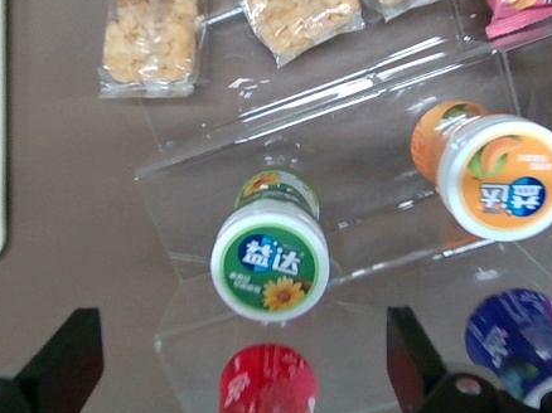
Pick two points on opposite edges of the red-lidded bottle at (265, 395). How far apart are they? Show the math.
True span ≈ 4.8 cm
Endpoints: (219, 395), (316, 395)
Apparent span = 316 − 219 = 97 px
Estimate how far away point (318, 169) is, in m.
0.385
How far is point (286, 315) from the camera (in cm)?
22.6
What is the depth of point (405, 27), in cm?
35.9
